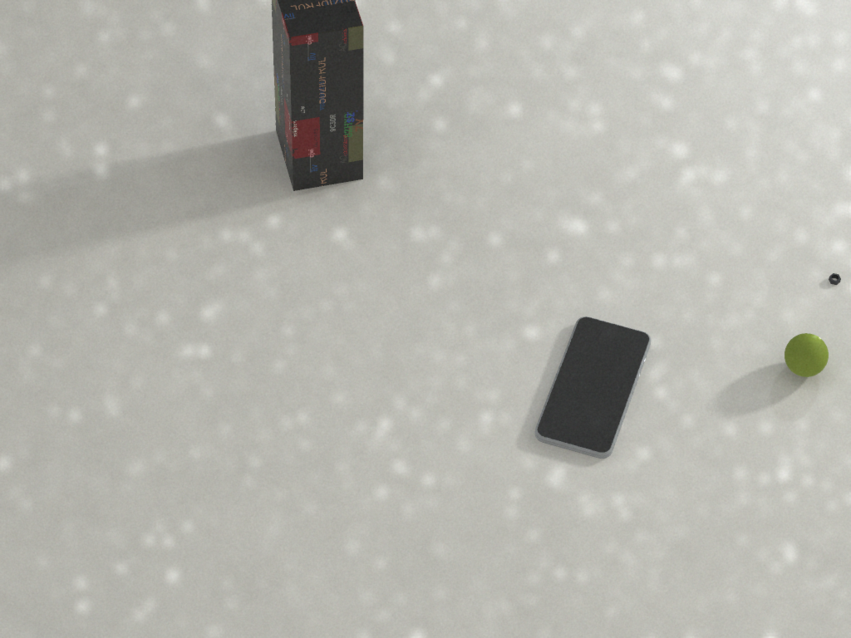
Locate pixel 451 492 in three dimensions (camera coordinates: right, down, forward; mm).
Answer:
(23, 152, 2282)

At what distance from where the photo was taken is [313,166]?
2.477 meters

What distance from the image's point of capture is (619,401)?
2338 mm

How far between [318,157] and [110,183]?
20.5 centimetres

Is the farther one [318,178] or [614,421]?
[318,178]

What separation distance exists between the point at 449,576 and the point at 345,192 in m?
0.448

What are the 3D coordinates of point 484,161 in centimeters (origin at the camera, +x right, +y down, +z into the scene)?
(5.7, -15.3, 252.8)

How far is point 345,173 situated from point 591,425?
0.370 m

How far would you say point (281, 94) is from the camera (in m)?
2.458

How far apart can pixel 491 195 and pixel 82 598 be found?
583mm

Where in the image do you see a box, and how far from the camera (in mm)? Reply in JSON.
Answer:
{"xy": [319, 90], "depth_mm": 2398}

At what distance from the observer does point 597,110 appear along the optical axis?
8.442 ft

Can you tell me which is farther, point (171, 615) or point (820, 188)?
point (820, 188)

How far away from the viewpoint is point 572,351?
93.39 inches

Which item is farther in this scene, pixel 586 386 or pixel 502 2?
pixel 502 2

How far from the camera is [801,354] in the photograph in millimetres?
2342

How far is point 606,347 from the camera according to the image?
7.795 ft

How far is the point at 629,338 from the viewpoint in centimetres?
238.3
